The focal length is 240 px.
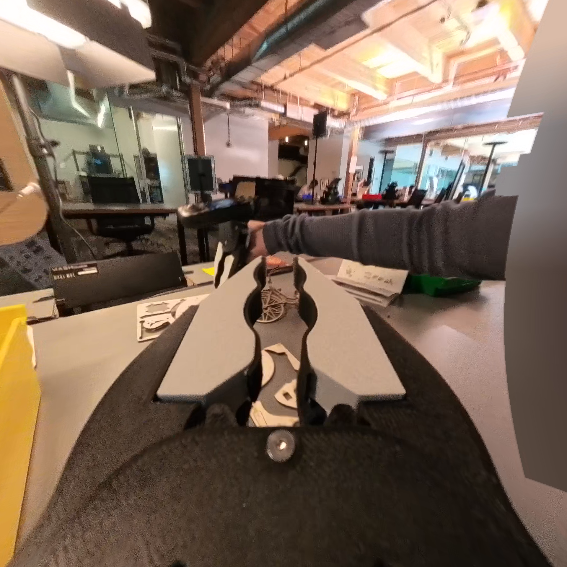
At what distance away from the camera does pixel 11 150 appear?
29.4cm

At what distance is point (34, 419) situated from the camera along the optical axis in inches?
8.83

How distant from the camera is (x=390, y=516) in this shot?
0.041 metres

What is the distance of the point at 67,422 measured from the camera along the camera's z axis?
9.08 inches

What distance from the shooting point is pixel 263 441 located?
5.1 cm

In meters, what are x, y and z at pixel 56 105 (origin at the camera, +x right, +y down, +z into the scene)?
(-4.152, -3.261, 4.352)

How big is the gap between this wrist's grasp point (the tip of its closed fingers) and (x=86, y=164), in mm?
6402

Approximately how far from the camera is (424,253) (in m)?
0.359

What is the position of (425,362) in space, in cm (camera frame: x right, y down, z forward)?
(4.3, 2.4, 7.3)

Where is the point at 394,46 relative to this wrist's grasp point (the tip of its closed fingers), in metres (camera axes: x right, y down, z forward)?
(1.723, -3.667, 3.544)

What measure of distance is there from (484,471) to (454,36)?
631.4 centimetres

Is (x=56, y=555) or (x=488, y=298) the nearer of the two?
(x=56, y=555)

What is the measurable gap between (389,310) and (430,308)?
0.090 metres

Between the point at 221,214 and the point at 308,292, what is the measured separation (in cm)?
30.0

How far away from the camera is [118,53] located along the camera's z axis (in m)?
0.380

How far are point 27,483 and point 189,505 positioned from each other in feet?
0.843

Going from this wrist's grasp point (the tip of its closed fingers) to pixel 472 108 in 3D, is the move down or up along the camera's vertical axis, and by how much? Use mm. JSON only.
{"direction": "up", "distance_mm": 3629}

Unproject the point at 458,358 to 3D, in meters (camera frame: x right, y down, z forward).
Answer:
(0.250, 0.106, 0.340)

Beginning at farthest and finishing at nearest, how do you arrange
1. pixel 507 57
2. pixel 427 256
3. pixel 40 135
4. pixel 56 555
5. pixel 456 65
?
pixel 456 65 > pixel 507 57 > pixel 40 135 > pixel 427 256 > pixel 56 555

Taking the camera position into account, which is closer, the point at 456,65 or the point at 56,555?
the point at 56,555

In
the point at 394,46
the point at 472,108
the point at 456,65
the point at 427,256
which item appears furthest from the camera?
the point at 472,108

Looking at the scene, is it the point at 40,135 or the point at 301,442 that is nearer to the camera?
the point at 301,442

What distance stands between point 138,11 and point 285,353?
0.615m

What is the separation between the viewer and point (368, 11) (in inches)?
93.55

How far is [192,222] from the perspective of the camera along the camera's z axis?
345mm

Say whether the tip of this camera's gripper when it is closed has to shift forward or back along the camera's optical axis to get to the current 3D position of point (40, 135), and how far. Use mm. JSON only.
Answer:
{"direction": "forward", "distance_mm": 364}

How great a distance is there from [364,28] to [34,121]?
3560 mm
